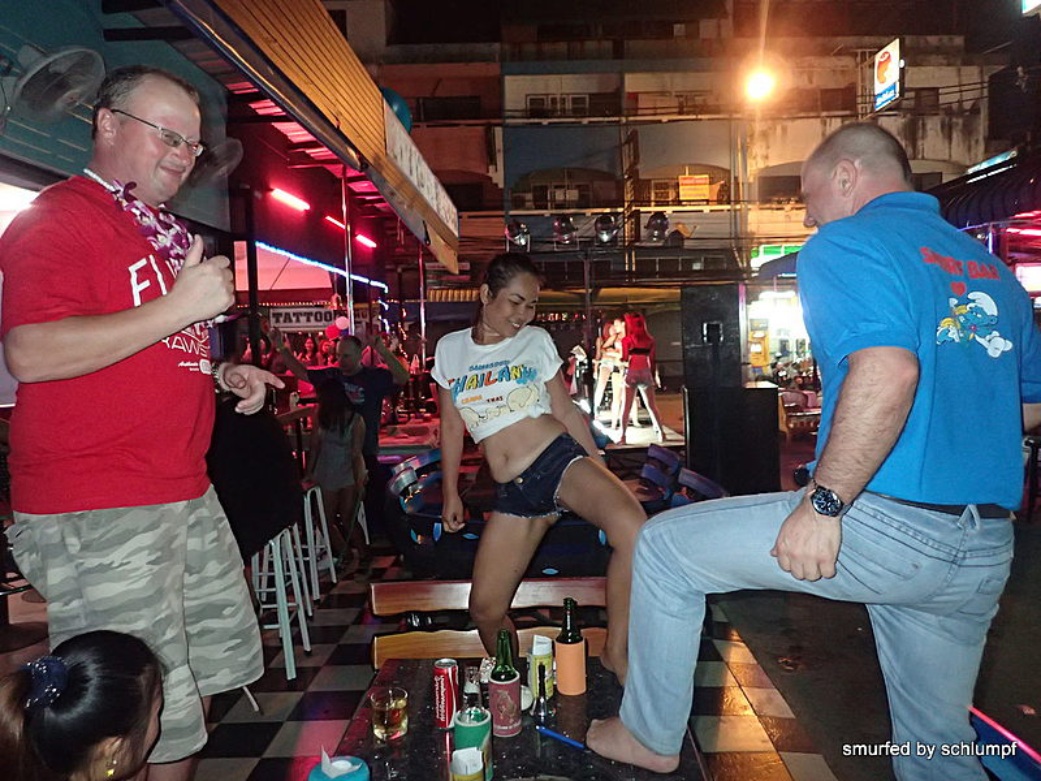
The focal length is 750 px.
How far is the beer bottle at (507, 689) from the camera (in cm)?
176.3
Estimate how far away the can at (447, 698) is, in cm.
179.9
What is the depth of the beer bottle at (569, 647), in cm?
196.7
